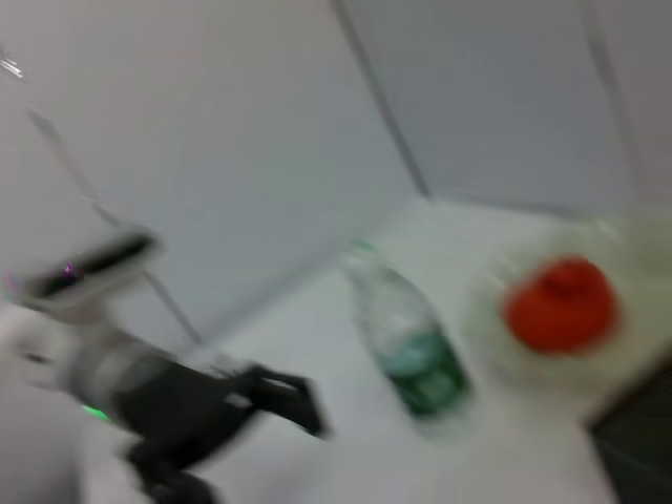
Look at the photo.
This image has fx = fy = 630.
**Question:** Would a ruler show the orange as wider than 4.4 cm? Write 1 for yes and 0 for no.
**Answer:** 1

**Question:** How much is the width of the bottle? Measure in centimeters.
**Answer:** 5.7 cm

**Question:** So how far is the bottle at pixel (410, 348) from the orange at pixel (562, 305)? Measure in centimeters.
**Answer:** 13.4 cm

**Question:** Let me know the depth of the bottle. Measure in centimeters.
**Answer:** 47.3 cm

